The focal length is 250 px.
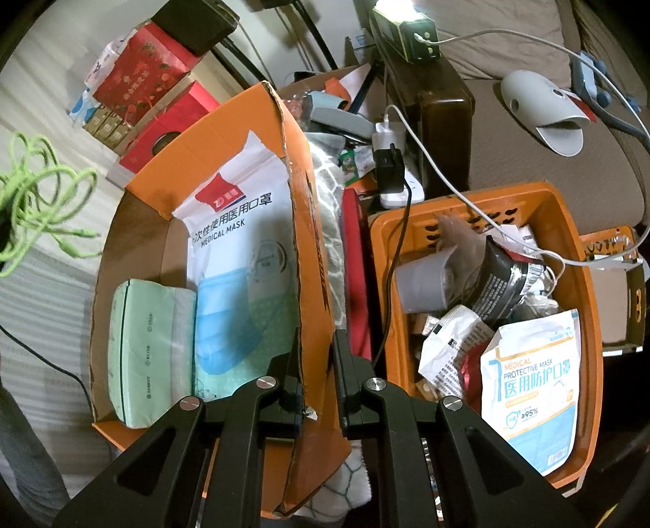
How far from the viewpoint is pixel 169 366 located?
17.3 centimetres

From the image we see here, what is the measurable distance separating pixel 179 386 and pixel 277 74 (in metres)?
1.06

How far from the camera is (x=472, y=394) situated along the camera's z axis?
0.16m

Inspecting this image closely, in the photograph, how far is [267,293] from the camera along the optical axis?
0.595ft

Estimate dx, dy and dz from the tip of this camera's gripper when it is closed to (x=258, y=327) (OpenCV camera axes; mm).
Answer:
(-45, 5, 46)

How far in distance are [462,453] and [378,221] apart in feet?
0.78

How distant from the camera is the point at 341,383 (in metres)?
0.08

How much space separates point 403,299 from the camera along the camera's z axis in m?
0.24

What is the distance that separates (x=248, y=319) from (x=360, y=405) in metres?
0.13

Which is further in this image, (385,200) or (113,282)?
(385,200)

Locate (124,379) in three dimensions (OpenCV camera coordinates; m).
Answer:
(-0.150, 0.084, 0.136)

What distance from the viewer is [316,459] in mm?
84

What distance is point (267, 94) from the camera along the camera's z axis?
0.18 m

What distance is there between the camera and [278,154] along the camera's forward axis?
0.803ft

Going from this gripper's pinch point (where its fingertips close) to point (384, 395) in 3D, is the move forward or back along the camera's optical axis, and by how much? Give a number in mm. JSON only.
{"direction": "back", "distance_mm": 59}

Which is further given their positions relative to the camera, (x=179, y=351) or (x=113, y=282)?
(x=113, y=282)

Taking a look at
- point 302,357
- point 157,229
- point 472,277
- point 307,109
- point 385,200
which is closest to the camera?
point 302,357

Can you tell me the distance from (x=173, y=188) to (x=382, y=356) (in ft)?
1.01

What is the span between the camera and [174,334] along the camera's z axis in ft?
0.61

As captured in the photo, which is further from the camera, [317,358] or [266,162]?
[266,162]

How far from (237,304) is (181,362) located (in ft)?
0.26

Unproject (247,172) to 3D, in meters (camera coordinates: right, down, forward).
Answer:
(-0.064, -0.088, 0.207)

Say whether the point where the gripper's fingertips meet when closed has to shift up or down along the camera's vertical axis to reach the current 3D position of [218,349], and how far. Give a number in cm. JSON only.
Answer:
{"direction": "down", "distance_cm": 2.8}

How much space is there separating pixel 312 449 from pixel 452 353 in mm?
165

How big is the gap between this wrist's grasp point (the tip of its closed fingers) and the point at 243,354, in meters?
0.08

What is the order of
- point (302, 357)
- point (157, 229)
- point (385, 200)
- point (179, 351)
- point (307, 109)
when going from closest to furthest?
point (302, 357) → point (179, 351) → point (157, 229) → point (385, 200) → point (307, 109)

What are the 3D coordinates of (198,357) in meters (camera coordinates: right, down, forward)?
(-0.107, 0.077, 0.195)
